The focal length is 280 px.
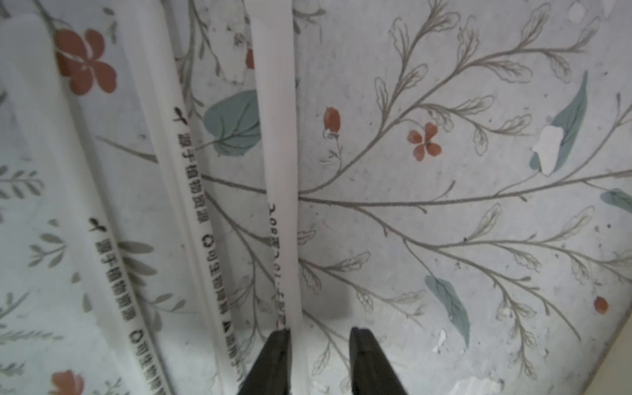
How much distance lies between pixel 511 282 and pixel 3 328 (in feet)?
0.587

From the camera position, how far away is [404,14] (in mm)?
86

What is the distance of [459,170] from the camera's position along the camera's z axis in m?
0.098

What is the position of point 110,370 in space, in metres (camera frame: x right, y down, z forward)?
(-0.070, 0.055, 0.104)

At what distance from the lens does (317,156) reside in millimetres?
95

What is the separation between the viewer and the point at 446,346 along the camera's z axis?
11.3 cm

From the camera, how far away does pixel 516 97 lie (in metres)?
0.094

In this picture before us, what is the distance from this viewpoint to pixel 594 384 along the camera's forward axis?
0.382 feet

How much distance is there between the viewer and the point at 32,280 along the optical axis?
96 mm

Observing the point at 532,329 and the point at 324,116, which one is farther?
the point at 532,329

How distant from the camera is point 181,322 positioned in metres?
0.104

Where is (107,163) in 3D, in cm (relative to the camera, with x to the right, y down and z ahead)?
(-6.5, -1.0, 9.1)

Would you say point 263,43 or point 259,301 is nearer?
point 263,43

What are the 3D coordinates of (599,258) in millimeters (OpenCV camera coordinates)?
(115, 23, 109)

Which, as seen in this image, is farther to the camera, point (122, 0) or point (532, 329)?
point (532, 329)

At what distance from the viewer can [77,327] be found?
0.331 feet

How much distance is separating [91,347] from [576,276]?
18.2 cm

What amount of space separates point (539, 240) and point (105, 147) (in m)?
0.155

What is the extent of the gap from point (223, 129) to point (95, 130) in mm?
37

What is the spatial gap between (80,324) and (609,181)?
19.7 cm
